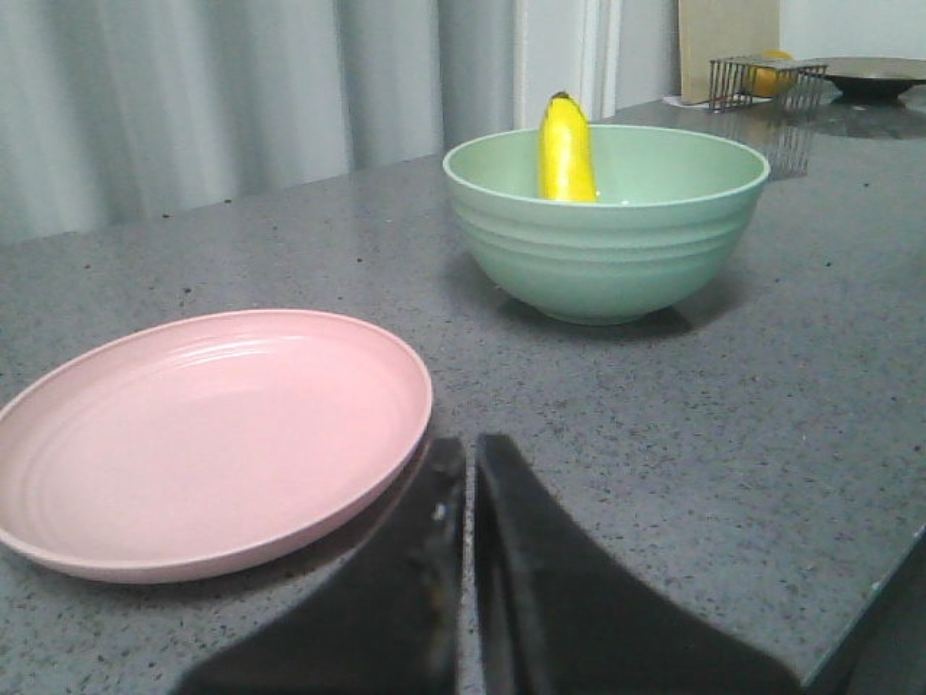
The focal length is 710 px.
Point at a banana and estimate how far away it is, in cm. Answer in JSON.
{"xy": [565, 158], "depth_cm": 49.0}
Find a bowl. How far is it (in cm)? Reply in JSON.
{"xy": [615, 259], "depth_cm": 37.5}
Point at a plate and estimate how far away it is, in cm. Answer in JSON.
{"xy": [200, 448], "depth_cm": 34.2}
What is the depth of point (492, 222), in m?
0.394
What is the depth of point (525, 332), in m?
0.444
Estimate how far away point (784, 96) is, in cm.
111.4
